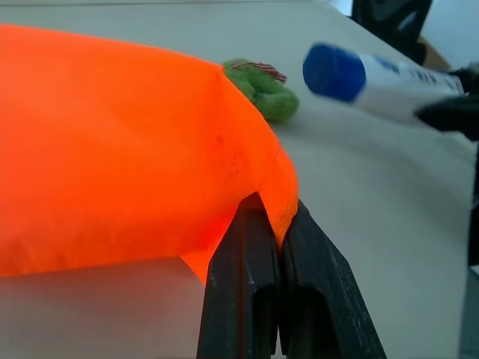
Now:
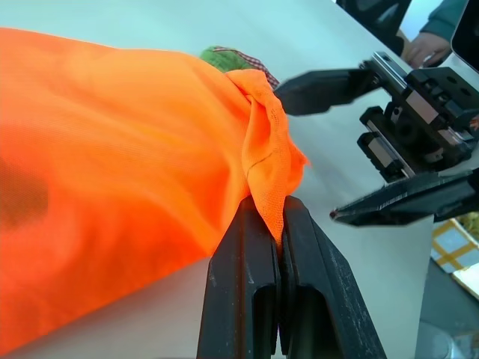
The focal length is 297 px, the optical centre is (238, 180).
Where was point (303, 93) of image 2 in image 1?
moved
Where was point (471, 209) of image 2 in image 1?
out of view
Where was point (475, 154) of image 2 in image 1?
out of view
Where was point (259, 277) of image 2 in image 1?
on the gripper
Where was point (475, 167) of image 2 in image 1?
out of view
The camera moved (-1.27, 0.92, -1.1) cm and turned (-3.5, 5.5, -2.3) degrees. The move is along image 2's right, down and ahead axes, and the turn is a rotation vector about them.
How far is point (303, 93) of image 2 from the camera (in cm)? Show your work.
In image 1: it moved, so can't triangulate
Depth ≈ 16.7 cm
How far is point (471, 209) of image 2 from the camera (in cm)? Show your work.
In image 1: out of view, so can't triangulate
Depth ≈ 15.1 cm
